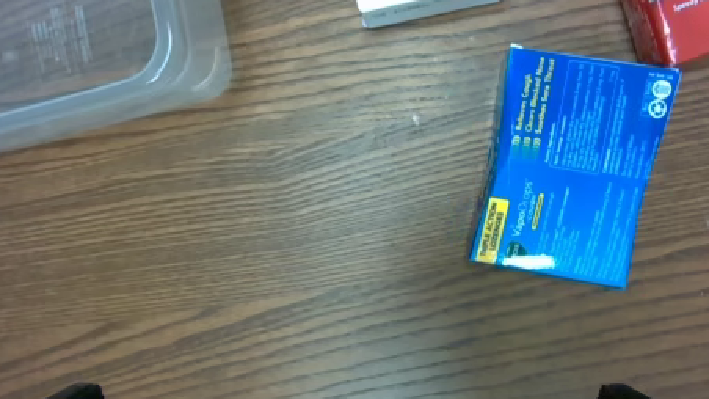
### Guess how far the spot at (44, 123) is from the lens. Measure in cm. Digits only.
26.2

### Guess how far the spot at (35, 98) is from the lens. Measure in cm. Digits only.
33.3

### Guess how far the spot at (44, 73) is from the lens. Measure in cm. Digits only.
33.0

